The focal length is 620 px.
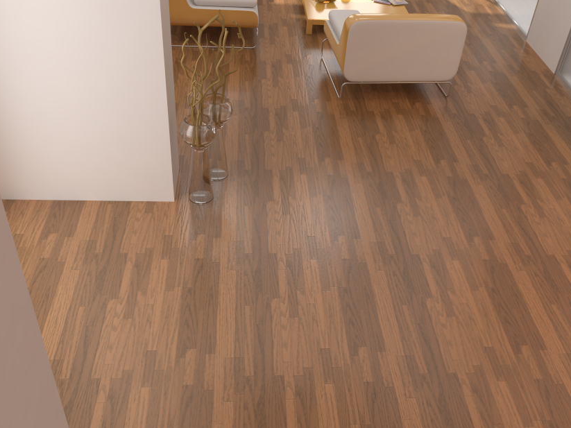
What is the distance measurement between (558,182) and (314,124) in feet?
5.66

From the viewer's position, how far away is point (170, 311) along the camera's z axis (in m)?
3.02

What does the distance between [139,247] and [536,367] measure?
211 cm

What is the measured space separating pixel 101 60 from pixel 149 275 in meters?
1.11

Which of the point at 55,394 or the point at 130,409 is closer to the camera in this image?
the point at 55,394

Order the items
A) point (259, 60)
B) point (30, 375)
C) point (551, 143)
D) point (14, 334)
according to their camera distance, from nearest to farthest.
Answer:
point (14, 334)
point (30, 375)
point (551, 143)
point (259, 60)

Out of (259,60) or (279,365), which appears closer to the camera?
(279,365)

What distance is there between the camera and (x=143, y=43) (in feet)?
10.0

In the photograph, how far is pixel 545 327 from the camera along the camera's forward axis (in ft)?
10.1

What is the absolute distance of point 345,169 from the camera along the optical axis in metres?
4.05

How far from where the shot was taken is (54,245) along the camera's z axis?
3.34 m

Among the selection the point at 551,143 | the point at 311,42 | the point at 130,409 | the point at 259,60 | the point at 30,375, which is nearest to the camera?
the point at 30,375

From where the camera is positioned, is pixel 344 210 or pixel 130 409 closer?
pixel 130 409

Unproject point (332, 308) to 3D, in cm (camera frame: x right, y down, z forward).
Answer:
(24, 48, 310)

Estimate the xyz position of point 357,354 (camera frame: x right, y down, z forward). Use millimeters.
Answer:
(339, 660, 2881)

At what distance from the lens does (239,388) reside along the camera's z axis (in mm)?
2707

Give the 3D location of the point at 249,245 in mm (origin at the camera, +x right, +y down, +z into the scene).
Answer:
(-200, 173, 3428)

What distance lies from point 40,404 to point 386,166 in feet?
10.4

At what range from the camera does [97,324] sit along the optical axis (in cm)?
294

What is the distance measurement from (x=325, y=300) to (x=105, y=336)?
108 cm

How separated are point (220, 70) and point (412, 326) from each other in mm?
1727

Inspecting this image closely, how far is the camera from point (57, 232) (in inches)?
135

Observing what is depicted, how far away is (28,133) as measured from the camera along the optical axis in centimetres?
335
